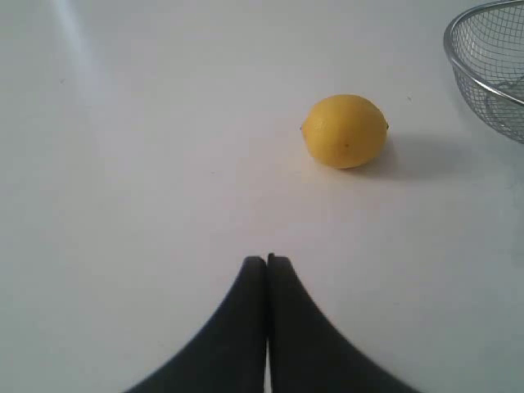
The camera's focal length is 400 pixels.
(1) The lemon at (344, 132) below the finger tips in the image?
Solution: no
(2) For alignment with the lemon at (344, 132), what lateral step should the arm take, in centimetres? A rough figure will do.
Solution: right 6 centimetres
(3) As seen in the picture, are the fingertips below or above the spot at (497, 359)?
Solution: above
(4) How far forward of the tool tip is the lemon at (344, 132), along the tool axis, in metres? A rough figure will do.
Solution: around 0.17 metres
